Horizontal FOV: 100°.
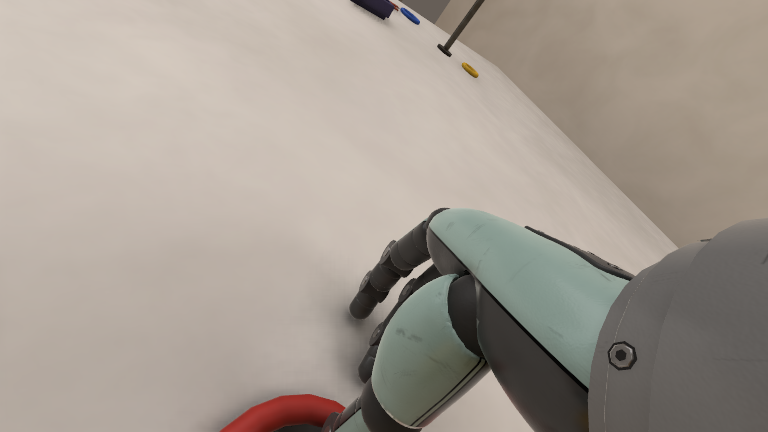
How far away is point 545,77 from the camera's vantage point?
2187 millimetres

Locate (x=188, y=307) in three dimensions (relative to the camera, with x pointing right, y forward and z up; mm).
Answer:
(-91, 152, -43)

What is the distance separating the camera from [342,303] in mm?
202

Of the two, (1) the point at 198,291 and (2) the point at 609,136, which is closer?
(1) the point at 198,291

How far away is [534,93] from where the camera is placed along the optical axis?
7.345ft

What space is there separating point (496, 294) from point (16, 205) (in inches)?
7.69

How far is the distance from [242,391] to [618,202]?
1309 millimetres

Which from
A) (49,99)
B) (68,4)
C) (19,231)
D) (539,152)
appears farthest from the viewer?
(539,152)

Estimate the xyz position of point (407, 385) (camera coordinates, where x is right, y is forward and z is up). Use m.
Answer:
(0.007, 0.091, -0.047)

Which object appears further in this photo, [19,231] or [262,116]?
[262,116]

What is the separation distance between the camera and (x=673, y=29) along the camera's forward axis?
5.654 feet

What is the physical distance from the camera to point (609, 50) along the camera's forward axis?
192.8 centimetres

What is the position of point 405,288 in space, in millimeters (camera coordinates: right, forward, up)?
(12, 181, -40)

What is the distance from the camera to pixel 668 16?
1.738m

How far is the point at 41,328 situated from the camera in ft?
0.392

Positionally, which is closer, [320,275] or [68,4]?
[320,275]

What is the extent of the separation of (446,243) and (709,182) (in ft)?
7.272

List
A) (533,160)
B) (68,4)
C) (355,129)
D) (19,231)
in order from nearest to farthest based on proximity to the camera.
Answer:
(19,231) → (68,4) → (355,129) → (533,160)

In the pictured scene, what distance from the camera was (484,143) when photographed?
0.625m

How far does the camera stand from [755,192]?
1.516m

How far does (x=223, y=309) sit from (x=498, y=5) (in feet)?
9.642

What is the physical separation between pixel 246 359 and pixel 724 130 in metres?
2.300

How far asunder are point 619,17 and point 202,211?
8.312ft
